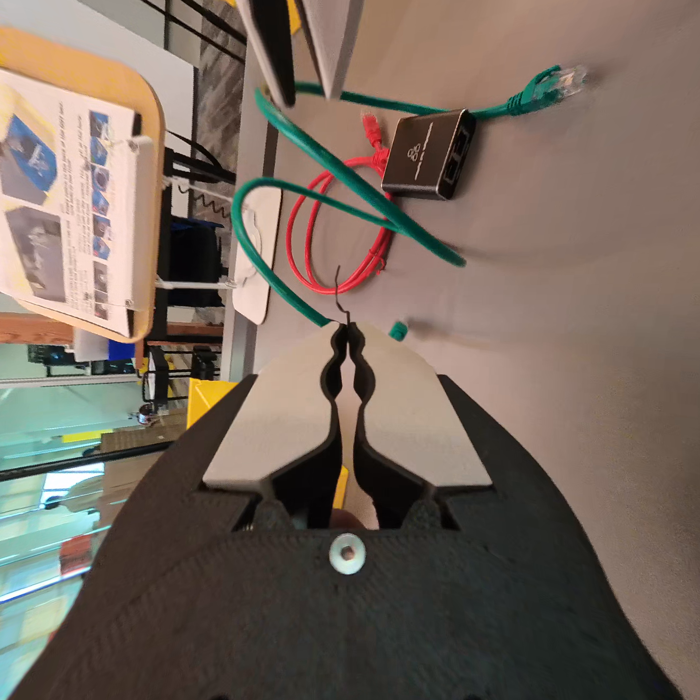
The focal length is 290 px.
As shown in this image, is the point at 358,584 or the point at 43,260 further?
the point at 43,260

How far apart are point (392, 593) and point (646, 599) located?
0.188 meters

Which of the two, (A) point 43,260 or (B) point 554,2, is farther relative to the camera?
(A) point 43,260

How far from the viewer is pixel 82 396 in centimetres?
439.7

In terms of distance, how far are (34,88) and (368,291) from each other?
1.514 feet

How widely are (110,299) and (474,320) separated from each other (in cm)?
48.2

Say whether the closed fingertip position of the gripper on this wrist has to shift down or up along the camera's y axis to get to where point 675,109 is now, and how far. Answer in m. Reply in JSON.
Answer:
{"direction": "up", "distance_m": 0.100}

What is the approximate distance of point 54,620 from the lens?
150.09 inches

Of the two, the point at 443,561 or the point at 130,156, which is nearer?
the point at 443,561

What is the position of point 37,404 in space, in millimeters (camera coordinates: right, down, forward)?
(-4390, 770, 4124)

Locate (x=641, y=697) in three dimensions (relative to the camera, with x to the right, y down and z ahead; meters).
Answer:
(0.038, 0.045, 0.038)

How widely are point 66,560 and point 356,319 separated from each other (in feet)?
20.981

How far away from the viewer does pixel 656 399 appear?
0.458 feet

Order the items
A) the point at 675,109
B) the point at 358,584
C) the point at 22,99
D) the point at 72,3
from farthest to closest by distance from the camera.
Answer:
the point at 72,3
the point at 22,99
the point at 675,109
the point at 358,584

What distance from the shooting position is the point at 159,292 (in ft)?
4.921

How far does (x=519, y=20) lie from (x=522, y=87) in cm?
4.3

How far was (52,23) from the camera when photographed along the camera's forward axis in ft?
9.424

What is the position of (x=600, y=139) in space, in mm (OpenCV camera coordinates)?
(133, -111, 155)

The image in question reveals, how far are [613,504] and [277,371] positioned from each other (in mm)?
184

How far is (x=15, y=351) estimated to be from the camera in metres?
3.837

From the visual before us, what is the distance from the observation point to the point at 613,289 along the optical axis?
0.498 ft

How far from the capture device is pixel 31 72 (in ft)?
1.116

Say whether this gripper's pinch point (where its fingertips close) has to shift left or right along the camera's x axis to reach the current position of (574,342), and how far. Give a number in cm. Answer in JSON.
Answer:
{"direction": "right", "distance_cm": 12.5}

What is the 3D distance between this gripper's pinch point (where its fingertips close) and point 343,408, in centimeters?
19.6

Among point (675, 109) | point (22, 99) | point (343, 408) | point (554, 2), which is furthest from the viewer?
point (22, 99)

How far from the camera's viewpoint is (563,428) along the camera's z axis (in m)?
0.169

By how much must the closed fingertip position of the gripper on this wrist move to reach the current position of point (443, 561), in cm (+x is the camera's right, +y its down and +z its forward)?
(1.5, 4.5, -9.5)
